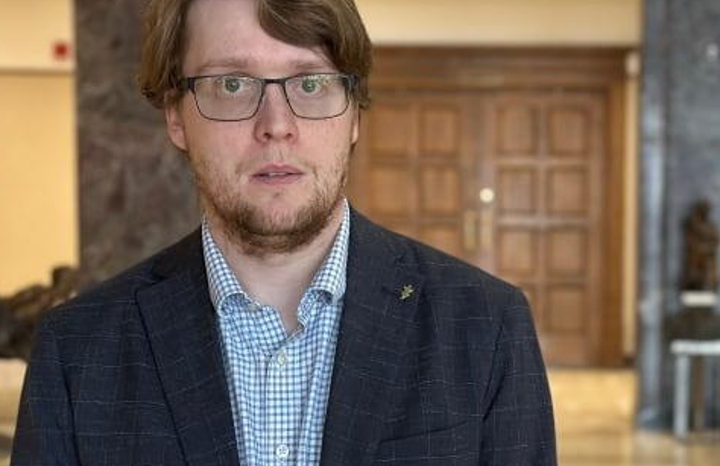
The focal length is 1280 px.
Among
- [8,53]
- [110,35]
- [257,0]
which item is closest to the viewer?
[257,0]

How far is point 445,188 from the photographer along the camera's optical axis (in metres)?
12.6

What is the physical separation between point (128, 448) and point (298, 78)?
543 mm

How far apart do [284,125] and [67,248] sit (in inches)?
426

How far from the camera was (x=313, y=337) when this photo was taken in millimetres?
1805

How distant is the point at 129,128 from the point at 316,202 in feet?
21.5

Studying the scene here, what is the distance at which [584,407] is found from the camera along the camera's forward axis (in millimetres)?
10067

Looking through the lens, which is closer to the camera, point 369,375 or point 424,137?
point 369,375

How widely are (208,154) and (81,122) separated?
660 cm

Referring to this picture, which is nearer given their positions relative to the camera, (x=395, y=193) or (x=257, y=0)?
(x=257, y=0)

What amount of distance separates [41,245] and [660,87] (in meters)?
6.03

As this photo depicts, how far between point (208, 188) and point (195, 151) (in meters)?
0.06

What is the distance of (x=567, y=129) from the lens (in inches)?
487

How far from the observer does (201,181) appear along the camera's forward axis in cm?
175

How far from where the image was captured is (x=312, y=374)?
1.78 meters

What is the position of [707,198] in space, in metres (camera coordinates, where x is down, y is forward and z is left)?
(-0.25, 9.04, -2.48)

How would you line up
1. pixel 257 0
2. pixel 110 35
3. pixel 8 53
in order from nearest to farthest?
pixel 257 0 < pixel 110 35 < pixel 8 53

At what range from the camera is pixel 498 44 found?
39.7 feet

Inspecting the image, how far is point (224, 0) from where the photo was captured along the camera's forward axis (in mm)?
1703

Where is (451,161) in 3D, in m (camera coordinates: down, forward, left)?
(-0.70, 12.53, -0.90)

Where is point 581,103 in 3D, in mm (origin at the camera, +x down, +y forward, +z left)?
(-1252, 12350, -2140)

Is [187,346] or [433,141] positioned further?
[433,141]

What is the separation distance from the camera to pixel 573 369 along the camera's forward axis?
12.3 meters
